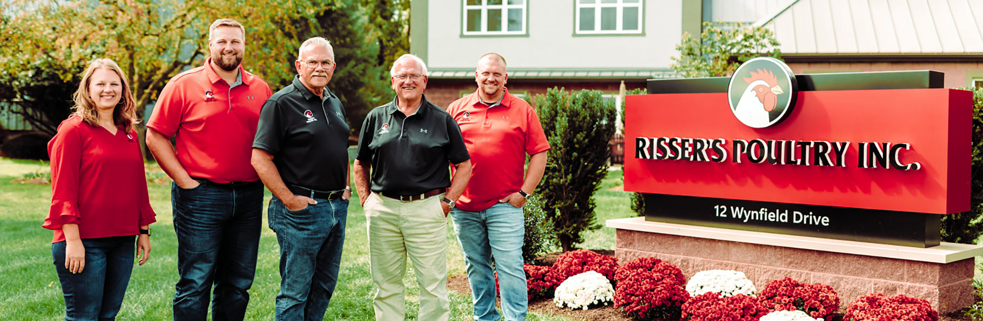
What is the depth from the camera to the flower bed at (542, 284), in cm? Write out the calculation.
Opposite edges: (526, 281), (561, 281)
Real size parallel to the image plane: about 29.6 cm
Size in pixels = 561 - 526 = 35 px
Focal length: about 720 px
Depth = focal length * real size / size in pixels = 720 * 29.6 / 35 = 608.9 cm
